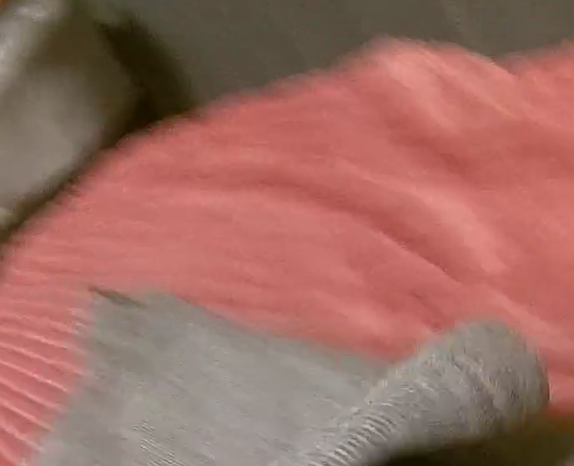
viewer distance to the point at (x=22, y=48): 1154 millimetres
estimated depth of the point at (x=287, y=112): 396 millimetres
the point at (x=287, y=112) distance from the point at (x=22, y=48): 971 millimetres
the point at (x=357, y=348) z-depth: 223 millimetres
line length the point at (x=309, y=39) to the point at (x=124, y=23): 566 millimetres
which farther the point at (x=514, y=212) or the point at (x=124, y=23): the point at (x=124, y=23)
